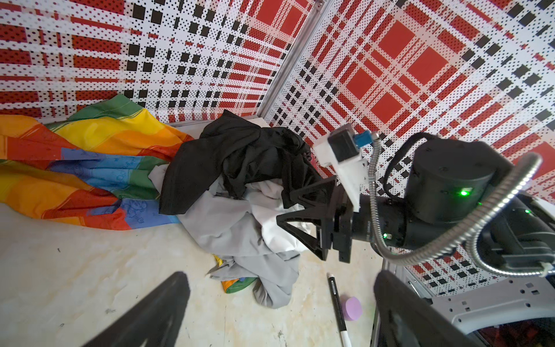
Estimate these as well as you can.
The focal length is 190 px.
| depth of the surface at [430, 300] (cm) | 47.7 |
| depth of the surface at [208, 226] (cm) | 36.2 |
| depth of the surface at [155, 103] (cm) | 50.9 |
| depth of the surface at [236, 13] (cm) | 47.0 |
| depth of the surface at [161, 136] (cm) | 47.0 |
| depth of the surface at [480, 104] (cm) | 52.3 |
